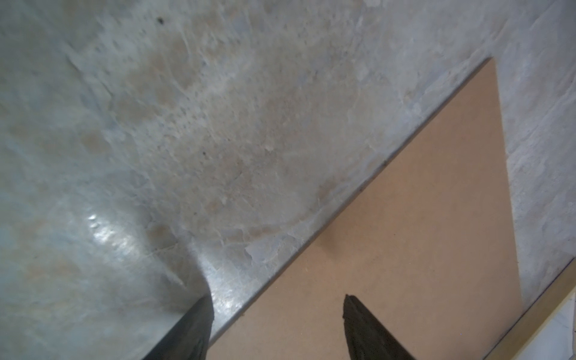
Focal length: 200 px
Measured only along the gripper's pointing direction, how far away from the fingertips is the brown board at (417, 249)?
4.6 centimeters
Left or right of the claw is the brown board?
right
